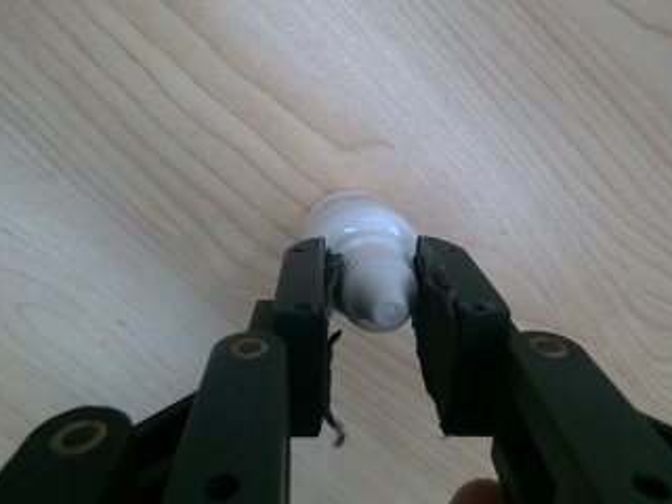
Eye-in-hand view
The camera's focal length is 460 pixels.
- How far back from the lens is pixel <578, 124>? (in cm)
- roughly 16.1 cm
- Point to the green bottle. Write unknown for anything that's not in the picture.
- unknown
